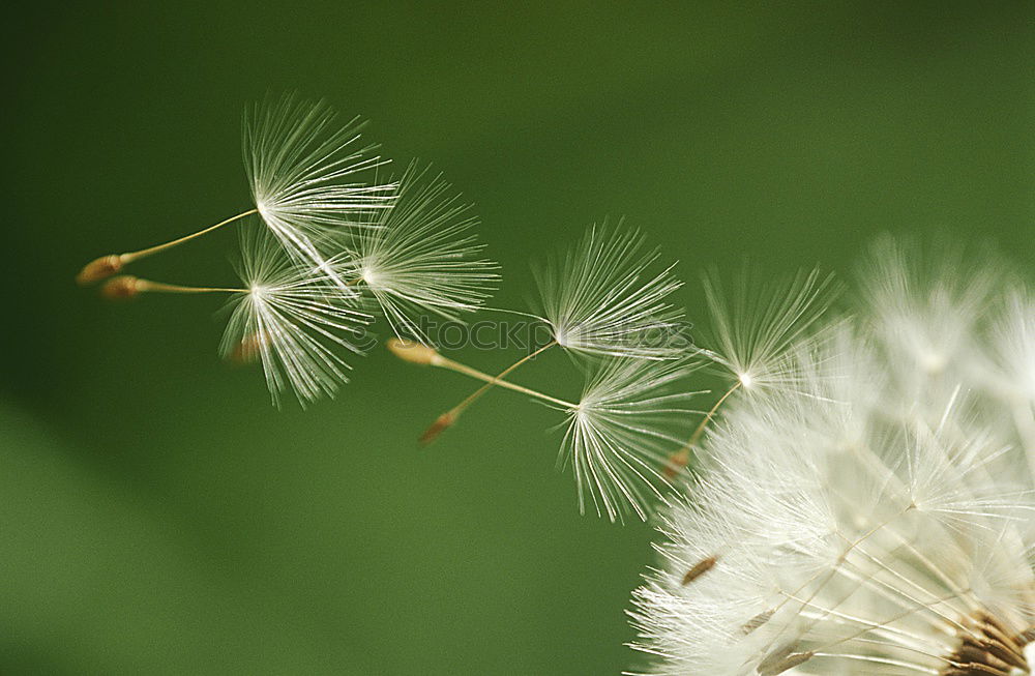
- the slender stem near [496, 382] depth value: 2in
